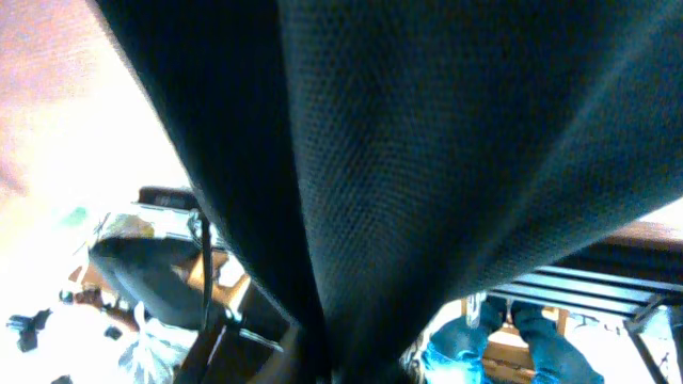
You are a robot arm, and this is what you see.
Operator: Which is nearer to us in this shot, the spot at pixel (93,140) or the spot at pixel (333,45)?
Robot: The spot at pixel (333,45) is nearer the lens.
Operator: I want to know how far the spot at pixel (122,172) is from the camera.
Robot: 34.2 cm from the camera.
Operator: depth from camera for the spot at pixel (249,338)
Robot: I'd say 20.9 cm.
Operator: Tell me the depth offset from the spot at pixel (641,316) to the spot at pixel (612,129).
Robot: Looks like -12.7 cm.
